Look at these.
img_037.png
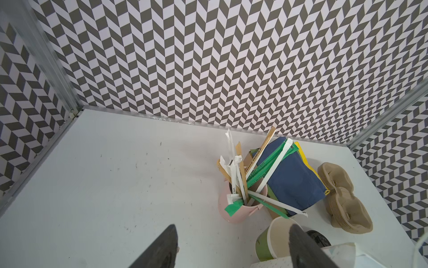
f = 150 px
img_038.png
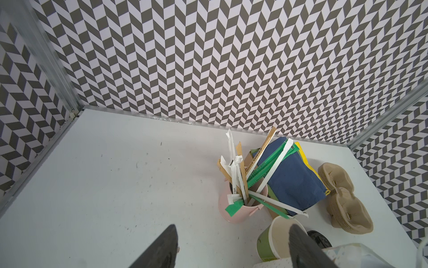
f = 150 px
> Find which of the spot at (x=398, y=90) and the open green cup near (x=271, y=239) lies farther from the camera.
The spot at (x=398, y=90)
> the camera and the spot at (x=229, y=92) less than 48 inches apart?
Yes
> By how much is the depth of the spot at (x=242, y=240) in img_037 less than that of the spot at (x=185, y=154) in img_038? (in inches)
4.0 inches
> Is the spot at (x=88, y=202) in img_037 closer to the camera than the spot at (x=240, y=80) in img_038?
Yes
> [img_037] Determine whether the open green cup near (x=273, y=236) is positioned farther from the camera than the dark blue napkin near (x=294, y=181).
No
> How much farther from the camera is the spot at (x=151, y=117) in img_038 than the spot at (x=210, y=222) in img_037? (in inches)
5.9 inches
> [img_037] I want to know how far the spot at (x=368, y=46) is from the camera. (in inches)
17.7 inches
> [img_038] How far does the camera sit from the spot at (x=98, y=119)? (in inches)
18.4 inches
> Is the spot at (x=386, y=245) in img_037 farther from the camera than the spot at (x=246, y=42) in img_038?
Yes
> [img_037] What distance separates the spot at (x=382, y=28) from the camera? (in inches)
16.5 inches
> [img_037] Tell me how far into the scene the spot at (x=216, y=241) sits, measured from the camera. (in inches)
14.1 inches
